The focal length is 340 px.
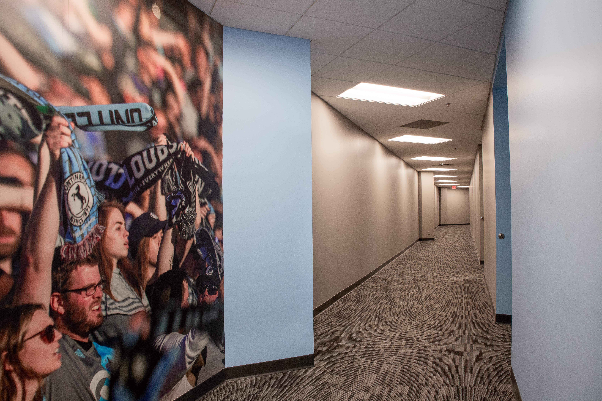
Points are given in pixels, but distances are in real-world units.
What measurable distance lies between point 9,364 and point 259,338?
166 cm

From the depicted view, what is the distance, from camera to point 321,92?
4066mm

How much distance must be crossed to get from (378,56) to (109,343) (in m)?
2.99

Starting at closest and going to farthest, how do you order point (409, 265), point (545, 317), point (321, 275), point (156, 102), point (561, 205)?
point (561, 205) → point (545, 317) → point (156, 102) → point (321, 275) → point (409, 265)

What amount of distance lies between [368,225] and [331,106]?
247 cm

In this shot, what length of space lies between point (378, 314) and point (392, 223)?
450 cm

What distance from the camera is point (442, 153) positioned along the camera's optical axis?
28.6 ft

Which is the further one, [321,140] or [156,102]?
[321,140]

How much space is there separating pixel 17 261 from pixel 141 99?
1.01 metres

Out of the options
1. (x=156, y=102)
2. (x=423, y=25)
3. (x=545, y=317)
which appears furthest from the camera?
(x=423, y=25)

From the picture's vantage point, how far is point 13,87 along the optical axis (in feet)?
4.21

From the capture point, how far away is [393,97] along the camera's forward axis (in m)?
4.40

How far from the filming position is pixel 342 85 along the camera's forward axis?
3857 mm

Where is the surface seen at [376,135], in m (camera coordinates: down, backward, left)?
(-1.25, -6.55, -1.44)

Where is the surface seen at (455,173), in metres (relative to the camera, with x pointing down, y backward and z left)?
(-1.07, -13.62, -6.16)

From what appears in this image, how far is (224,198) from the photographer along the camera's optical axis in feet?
8.35

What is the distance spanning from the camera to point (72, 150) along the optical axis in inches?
59.6

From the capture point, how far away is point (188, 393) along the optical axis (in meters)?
2.21

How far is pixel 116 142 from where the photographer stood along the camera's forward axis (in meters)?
1.73

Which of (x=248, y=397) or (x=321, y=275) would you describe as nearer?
(x=248, y=397)

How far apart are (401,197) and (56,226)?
9.12 metres

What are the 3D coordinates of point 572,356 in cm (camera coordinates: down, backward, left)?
(51, -112, -89)

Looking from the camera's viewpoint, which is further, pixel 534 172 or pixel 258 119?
pixel 258 119
